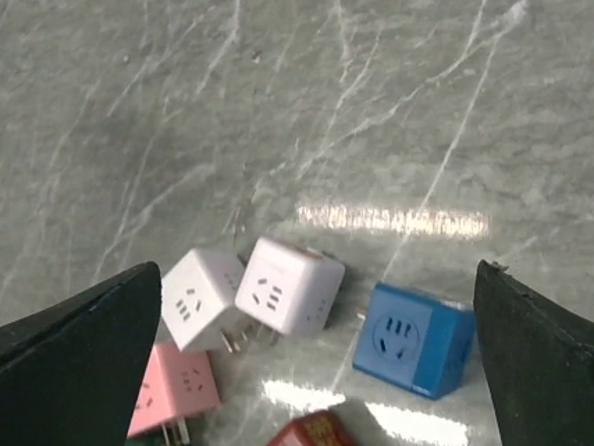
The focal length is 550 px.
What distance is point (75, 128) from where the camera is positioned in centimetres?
63.1

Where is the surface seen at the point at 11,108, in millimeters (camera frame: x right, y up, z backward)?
(-356, 144, -702)

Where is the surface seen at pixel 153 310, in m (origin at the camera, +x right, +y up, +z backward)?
(-0.037, -0.023, -0.147)

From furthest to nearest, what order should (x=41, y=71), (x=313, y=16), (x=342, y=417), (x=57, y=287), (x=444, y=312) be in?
(x=41, y=71) > (x=57, y=287) > (x=313, y=16) > (x=342, y=417) > (x=444, y=312)

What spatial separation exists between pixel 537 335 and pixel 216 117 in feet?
1.512

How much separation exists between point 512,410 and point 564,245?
0.906 feet

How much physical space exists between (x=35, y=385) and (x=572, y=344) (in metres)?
0.088

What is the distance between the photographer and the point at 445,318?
332mm

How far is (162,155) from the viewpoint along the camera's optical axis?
0.556 metres

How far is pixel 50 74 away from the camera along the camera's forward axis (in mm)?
671

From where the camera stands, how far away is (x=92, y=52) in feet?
2.087

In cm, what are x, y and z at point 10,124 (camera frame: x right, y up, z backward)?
(-35.5, 12.2, -69.7)

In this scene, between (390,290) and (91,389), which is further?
(390,290)

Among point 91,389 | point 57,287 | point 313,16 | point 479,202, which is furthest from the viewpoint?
point 57,287

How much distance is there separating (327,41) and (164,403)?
0.327m

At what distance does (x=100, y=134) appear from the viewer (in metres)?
0.608

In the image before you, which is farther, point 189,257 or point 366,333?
point 189,257

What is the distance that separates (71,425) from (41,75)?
67.2 cm

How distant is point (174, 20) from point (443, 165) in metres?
0.337

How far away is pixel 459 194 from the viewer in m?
0.396

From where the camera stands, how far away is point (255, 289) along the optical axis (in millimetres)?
408

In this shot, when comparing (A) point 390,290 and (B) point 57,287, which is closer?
(A) point 390,290

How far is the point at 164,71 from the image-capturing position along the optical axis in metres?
0.571
